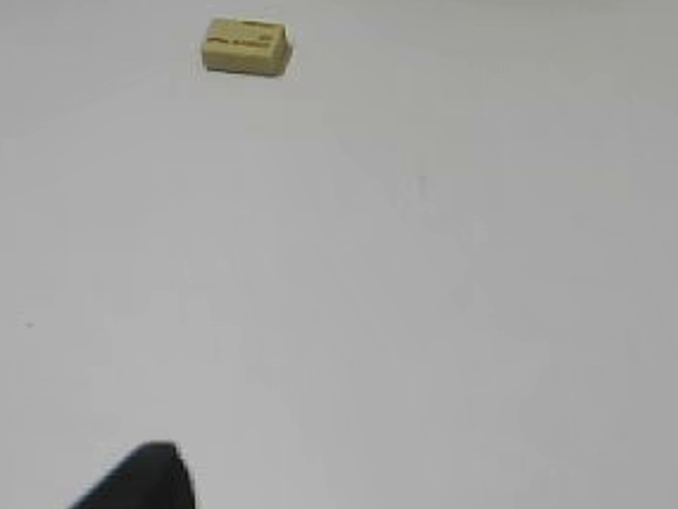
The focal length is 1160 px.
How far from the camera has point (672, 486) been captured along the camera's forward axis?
0.346 metres

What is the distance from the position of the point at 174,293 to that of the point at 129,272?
0.068 ft

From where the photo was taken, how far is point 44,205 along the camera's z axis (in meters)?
0.458

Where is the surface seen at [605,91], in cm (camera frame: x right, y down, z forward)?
(10.7, -6.6, 46.3)

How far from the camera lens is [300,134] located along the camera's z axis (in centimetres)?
46.7

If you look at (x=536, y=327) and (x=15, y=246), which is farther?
(x=15, y=246)

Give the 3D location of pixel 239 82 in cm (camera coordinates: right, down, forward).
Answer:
(-4.0, -7.1, 49.2)

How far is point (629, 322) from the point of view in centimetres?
38.8

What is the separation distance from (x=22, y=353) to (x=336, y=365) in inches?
4.24

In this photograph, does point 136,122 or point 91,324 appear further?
point 136,122

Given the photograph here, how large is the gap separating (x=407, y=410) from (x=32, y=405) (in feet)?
0.405

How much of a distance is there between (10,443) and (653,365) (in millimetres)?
209

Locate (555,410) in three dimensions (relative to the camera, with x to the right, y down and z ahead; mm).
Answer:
(69, 50, 369)

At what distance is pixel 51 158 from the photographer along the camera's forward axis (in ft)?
1.557

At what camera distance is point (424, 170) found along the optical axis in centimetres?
44.7

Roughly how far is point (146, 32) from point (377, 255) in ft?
0.551

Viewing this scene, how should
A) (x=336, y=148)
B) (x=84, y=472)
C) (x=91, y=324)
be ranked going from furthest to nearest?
(x=336, y=148) → (x=91, y=324) → (x=84, y=472)

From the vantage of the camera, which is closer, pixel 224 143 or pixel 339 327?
pixel 339 327

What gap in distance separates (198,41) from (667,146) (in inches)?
8.05

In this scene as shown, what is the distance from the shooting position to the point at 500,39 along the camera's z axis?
49.1cm

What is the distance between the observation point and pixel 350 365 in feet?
1.284

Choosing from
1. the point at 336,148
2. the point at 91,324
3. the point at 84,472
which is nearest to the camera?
the point at 84,472

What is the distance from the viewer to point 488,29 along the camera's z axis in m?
0.496
